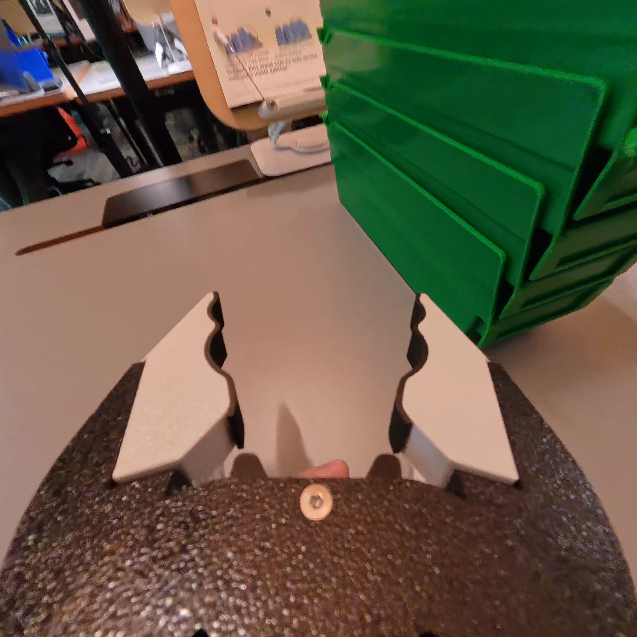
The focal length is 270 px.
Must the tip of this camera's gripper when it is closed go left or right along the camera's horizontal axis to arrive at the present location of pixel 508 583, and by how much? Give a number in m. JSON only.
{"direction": "right", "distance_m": 0.029}

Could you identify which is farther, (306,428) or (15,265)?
(15,265)

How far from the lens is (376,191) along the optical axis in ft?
0.835

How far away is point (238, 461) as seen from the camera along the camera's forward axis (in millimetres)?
60

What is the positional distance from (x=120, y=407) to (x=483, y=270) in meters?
0.179

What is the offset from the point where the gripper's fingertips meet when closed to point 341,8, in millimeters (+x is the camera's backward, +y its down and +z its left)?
(-54, -225, -18)

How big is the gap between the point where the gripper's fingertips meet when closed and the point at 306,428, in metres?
0.106

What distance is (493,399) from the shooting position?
7.5 centimetres

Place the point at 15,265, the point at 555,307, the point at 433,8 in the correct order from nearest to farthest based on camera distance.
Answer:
the point at 433,8 → the point at 555,307 → the point at 15,265

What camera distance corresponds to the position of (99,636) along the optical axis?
0.036 m

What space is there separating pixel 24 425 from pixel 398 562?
31.8 centimetres

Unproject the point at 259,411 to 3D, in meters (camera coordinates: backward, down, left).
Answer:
(-0.208, 0.073, 0.046)

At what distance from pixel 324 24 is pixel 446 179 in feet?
0.685

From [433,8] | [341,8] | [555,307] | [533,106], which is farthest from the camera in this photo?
[341,8]

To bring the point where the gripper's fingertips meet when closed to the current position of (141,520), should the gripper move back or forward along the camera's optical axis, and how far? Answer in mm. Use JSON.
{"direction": "back", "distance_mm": 103}

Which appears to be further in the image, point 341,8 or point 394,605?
point 341,8

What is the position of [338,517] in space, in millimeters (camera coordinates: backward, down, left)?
(-48, 36, -4)

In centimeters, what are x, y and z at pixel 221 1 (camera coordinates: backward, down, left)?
(-30.0, -35.6, 10.9)

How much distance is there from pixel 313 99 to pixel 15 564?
0.438 metres

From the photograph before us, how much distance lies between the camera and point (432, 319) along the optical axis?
109 millimetres

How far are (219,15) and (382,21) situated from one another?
0.840 feet

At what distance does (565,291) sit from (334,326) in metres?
0.163

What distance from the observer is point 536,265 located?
13.2 centimetres

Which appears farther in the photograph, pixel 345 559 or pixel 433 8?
pixel 433 8

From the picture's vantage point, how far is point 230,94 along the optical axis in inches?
12.81

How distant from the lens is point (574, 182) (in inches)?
3.98

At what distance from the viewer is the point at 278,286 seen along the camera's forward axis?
0.948 ft
